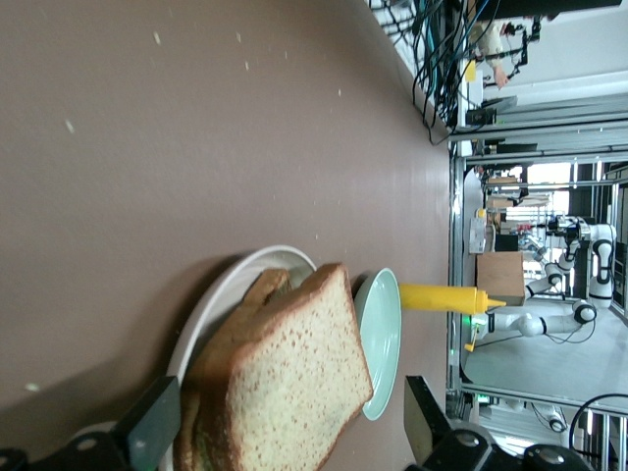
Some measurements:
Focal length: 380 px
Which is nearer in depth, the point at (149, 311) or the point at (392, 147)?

point at (149, 311)

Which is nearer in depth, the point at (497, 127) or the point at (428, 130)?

point at (428, 130)

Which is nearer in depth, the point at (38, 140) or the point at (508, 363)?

point at (38, 140)

